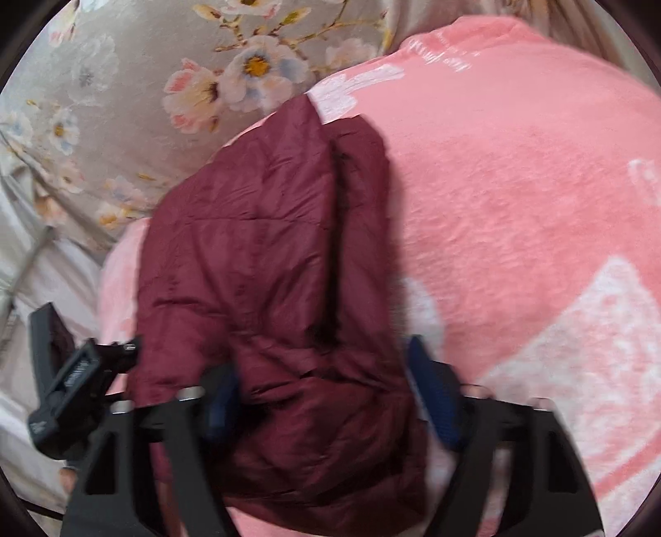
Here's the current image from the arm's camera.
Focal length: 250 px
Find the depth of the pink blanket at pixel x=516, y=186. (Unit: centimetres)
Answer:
11.8 centimetres.
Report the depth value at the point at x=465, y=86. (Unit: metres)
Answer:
0.214 metres.
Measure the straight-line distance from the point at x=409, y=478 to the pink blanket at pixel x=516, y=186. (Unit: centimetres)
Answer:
16.3 centimetres.
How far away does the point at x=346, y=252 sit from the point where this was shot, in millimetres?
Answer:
117 millimetres.
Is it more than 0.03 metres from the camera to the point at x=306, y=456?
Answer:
Yes.
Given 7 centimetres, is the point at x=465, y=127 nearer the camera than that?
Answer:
No.
